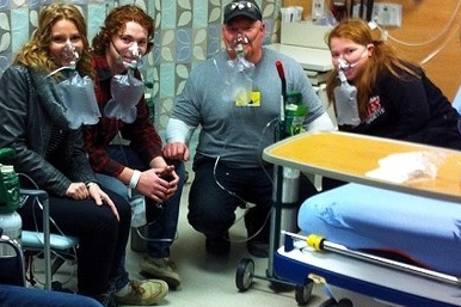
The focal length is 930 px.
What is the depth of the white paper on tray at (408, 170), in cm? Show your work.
Endpoints: (366, 173), (439, 165)
Actual size ~ 17.3 cm
Size in the image = sqrt((439 - 366)**2 + (173 - 165)**2) = 73 px
Depth = focal length * actual size / size in the image = 930 * 17.3 / 73 = 220.4 cm
